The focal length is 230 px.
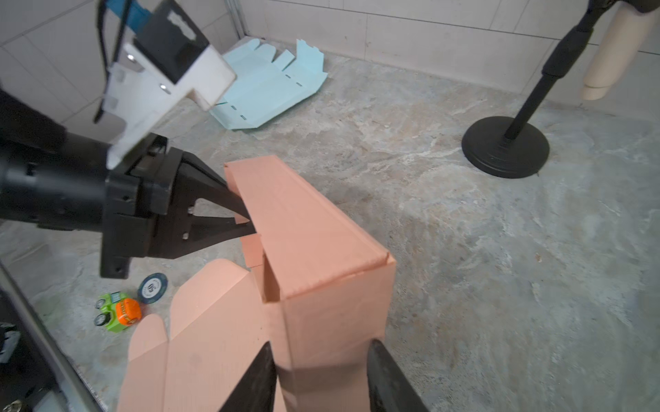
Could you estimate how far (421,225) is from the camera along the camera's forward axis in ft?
1.058

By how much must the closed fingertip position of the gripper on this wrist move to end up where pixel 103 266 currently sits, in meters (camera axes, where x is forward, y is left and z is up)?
(0.040, 0.123, 0.027)

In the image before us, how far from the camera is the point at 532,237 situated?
297 mm

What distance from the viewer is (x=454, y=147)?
383 mm

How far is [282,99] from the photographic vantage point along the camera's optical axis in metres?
0.498

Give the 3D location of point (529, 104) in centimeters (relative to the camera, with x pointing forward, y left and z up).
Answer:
(30.5, -27.9, 14.5)

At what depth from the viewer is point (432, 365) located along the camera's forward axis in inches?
9.62

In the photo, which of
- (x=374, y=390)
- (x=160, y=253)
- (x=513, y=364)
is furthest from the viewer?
(x=513, y=364)

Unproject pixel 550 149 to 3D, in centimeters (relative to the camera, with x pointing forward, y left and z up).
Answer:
(33.9, -34.0, 10.0)

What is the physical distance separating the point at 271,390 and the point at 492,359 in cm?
26.8

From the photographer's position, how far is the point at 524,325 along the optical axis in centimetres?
25.2

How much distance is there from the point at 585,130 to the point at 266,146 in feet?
1.730

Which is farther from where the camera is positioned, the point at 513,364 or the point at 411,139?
the point at 411,139

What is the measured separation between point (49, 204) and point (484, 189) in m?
0.449

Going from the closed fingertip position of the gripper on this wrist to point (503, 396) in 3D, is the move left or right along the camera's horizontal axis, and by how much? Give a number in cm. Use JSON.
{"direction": "right", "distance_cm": 18.4}

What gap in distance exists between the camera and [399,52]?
0.515 metres

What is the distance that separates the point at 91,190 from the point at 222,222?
8.5 centimetres

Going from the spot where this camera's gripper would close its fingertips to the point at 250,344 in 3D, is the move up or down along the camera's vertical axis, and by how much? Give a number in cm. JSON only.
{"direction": "down", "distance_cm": 7.9}

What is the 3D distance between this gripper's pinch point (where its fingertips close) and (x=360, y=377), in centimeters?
2.1

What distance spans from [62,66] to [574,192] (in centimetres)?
90.1

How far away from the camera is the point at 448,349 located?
249mm

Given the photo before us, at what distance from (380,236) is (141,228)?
267mm

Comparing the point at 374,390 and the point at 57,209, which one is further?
the point at 57,209

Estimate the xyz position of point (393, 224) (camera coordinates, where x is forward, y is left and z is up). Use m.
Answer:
(0.328, -0.107, -0.004)

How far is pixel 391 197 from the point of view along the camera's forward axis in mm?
350

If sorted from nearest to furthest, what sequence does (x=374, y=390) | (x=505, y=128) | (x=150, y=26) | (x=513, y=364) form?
(x=374, y=390)
(x=150, y=26)
(x=513, y=364)
(x=505, y=128)

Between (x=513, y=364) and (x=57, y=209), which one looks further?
(x=513, y=364)
